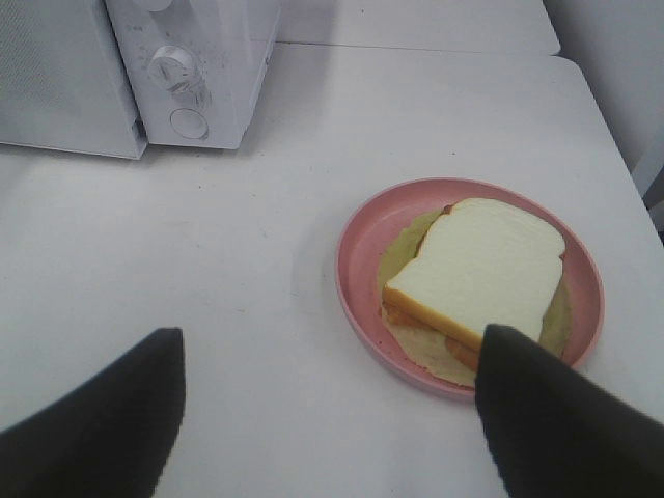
The sandwich at (477,274) vs the point at (508,370): is the first one farther from the camera?
yes

How far away does the point at (526,270) sit from the point where this was shot, in centimeters? Reply in plain English.
Looking through the camera, the point at (526,270) is about 38.7 cm away.

how far away is the point at (432,335) from the camera in this shot
Report lengths in centimeters. Reply in plain English.
In camera coordinates, the point at (432,335) has a depth of 38.1 cm.

How much is the distance from the sandwich at (477,274) to the point at (508,370), in centimeters? Reply in plain English.
The Euclidean distance from the sandwich at (477,274) to the point at (508,370) measures 29.0 cm.

Camera-to-point at (59,122) range, in centimeters? Reply in plain English.
The point at (59,122) appears at a camera distance of 51.9 cm.

What depth does the camera see the point at (279,283) at, in centimeters? Reply in plain English.
The point at (279,283) is at a depth of 43.6 cm.

Is the point at (111,369) farther from the camera than the point at (274,228)?
no

What is the direct line distance between the point at (432,335) and the point at (111,369), in centimeters? Reply in plain English.
From the point at (432,335) to the point at (111,369) it is 31.2 cm.

